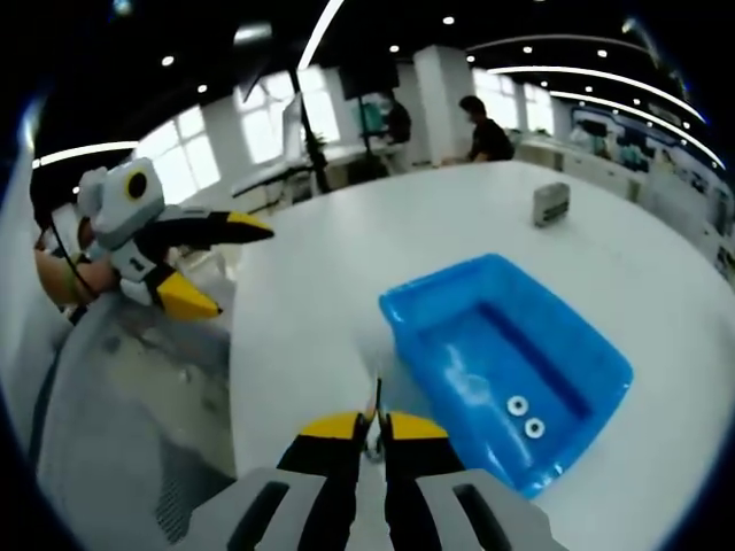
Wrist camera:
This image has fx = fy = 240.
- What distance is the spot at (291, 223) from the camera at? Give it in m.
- 0.549 m.
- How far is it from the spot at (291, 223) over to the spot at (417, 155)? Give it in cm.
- 431.4 cm.
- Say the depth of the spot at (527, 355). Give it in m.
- 0.170 m.
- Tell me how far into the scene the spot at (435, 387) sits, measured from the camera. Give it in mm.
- 136 mm.
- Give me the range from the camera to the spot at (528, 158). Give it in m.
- 2.302 m.
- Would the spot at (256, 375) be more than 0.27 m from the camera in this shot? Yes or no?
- No.
